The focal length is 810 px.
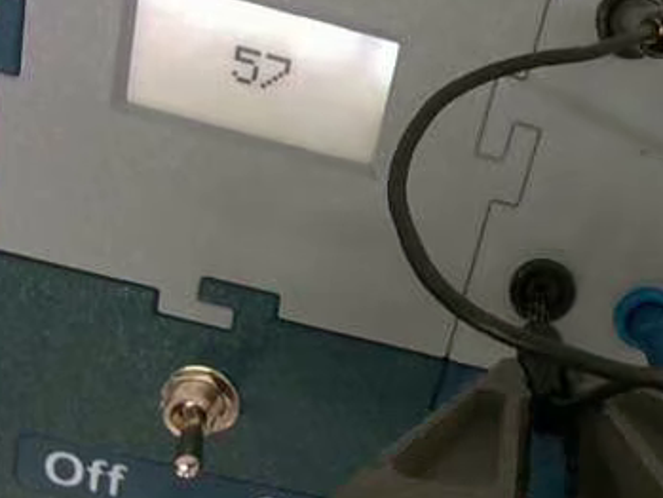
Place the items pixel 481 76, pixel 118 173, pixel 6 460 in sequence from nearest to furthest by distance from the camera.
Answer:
pixel 481 76 < pixel 118 173 < pixel 6 460

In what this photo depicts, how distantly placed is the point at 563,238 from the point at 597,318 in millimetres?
20

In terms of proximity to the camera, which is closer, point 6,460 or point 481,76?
point 481,76

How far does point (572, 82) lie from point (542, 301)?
0.147ft

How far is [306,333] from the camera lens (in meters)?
0.178

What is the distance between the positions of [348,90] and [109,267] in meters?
0.063

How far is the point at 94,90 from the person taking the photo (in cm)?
16.7

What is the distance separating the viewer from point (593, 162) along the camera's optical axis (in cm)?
15.2

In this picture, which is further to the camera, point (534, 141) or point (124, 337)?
point (124, 337)

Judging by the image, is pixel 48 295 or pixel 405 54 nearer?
pixel 405 54

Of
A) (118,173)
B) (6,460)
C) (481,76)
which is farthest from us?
(6,460)

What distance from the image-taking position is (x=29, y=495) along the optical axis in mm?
205

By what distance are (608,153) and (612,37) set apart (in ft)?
0.084

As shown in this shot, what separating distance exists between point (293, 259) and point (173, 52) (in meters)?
0.046

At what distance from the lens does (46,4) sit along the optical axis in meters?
0.163

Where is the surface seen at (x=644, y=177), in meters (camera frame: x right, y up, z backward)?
(0.062, 0.014, -0.151)

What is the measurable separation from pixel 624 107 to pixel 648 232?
0.087 ft

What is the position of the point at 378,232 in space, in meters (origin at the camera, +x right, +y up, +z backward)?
(0.010, 0.003, -0.167)

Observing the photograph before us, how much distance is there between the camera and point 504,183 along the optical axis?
0.517 feet

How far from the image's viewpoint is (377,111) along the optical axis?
158mm

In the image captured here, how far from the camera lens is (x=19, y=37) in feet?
0.545

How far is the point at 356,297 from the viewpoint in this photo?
0.172 m

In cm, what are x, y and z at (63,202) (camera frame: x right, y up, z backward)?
(-5.2, 1.0, -17.7)
